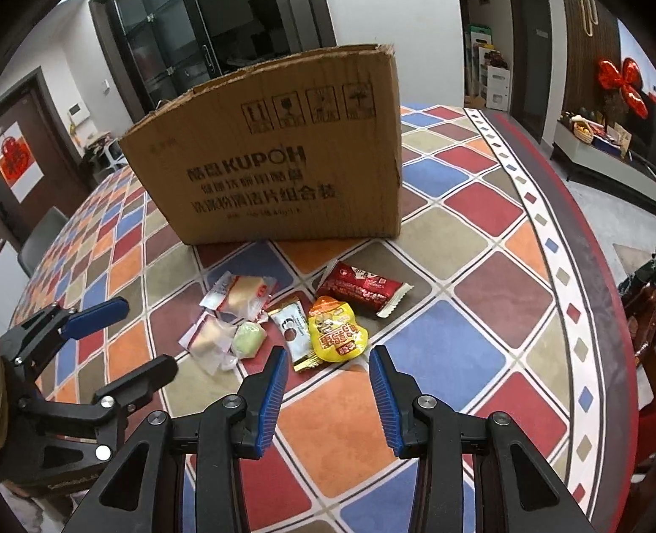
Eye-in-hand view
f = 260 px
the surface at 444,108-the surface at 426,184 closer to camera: The surface at 426,184.
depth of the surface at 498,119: 38 centimetres.
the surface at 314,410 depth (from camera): 14 centimetres.
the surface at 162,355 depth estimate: 12 centimetres.
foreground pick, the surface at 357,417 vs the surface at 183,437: The surface at 183,437.
